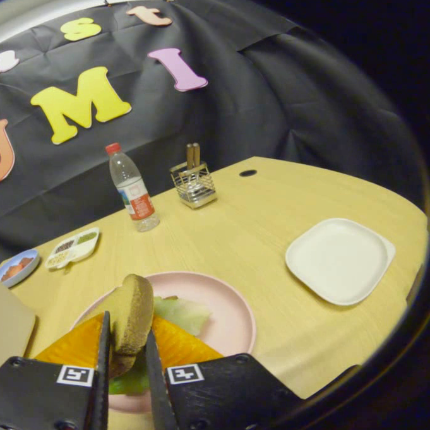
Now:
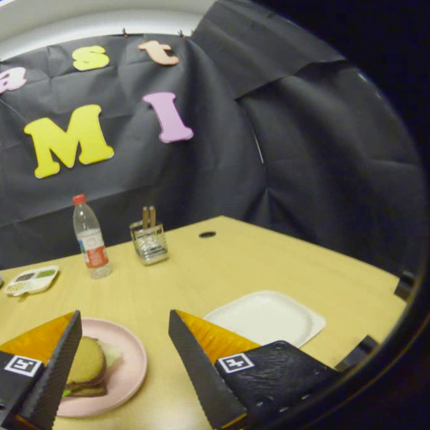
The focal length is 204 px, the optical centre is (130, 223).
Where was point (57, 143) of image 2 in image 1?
[69, 107]
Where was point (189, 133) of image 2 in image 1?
[203, 82]
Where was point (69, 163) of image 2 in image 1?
[86, 124]
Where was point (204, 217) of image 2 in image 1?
[237, 159]
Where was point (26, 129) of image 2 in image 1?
[32, 101]
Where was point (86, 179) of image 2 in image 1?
[108, 136]
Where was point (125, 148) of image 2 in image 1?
[142, 101]
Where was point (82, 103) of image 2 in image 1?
[86, 67]
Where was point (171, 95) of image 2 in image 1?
[175, 50]
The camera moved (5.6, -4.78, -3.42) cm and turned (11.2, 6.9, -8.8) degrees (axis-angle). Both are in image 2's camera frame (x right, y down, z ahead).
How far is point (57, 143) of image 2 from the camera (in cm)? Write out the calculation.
In image 1: (69, 107)
Lens distortion: too large to triangulate
Depth by eye ≈ 79.4 cm
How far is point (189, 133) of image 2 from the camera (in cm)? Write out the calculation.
In image 1: (203, 82)
Lens distortion: too large to triangulate
Depth by eye ≈ 83.4 cm
